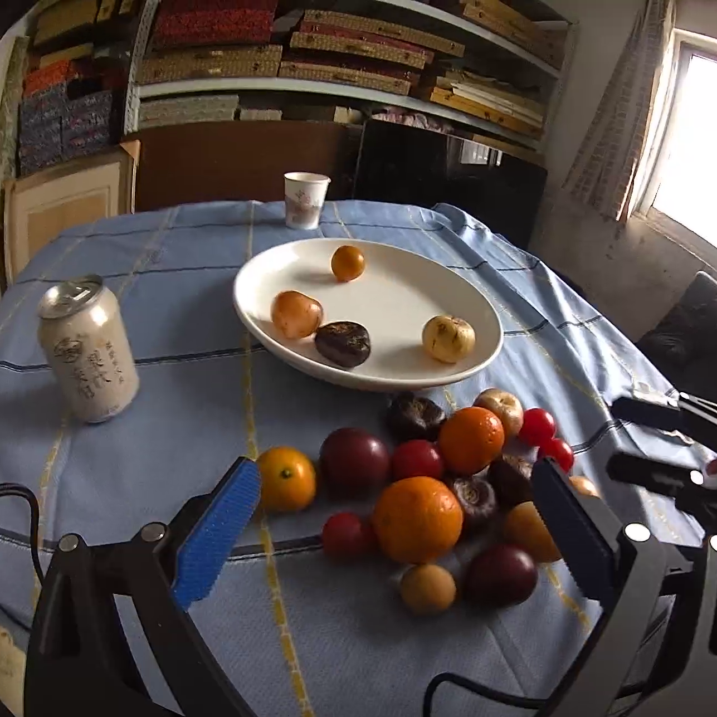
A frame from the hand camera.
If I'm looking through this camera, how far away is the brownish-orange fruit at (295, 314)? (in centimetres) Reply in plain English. The camera sees the brownish-orange fruit at (295, 314) at a depth of 25.3cm.
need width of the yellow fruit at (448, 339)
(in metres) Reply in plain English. For the yellow fruit at (448, 339), the width is 0.043m.
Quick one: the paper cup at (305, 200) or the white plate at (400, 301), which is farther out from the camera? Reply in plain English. Of the white plate at (400, 301) and the paper cup at (305, 200), the camera is farther from the paper cup.
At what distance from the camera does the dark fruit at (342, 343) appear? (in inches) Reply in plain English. From the lens, the dark fruit at (342, 343) is about 10.0in away.
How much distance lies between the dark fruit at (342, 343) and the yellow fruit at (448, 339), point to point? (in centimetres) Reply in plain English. The dark fruit at (342, 343) and the yellow fruit at (448, 339) are 8.4cm apart.
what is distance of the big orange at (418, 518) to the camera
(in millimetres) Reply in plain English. The big orange at (418, 518) sits 151mm from the camera.
